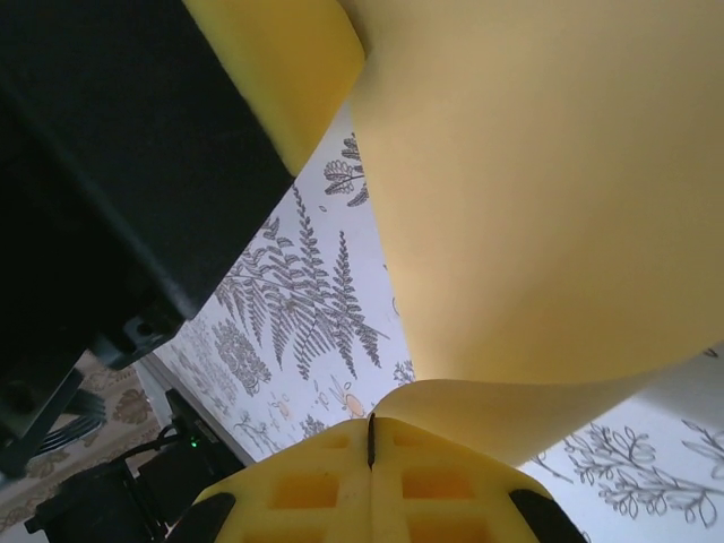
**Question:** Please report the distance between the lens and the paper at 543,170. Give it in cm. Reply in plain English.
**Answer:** Its depth is about 8.4 centimeters.

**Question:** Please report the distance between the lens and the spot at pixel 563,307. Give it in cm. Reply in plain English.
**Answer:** Its depth is about 9.2 centimeters.

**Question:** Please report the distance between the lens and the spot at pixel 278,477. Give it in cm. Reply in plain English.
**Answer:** Its depth is about 6.8 centimeters.

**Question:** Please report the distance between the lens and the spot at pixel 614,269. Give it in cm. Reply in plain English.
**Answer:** Its depth is about 8.1 centimeters.

